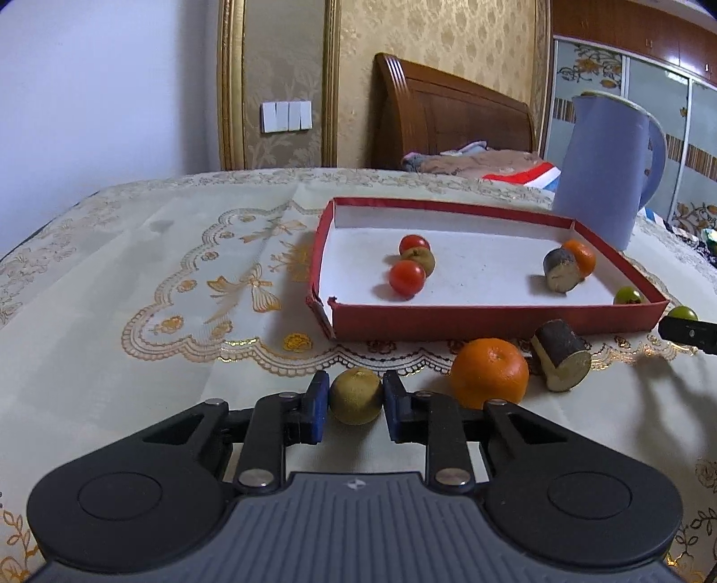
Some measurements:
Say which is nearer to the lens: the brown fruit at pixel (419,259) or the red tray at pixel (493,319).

red tray

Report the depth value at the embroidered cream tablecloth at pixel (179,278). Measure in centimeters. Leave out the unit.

26.9

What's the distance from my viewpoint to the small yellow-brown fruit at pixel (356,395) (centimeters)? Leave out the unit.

13.7

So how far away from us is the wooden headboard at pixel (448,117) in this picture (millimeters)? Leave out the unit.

1351

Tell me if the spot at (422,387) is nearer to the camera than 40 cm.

Yes

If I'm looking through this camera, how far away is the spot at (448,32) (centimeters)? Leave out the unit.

124.7

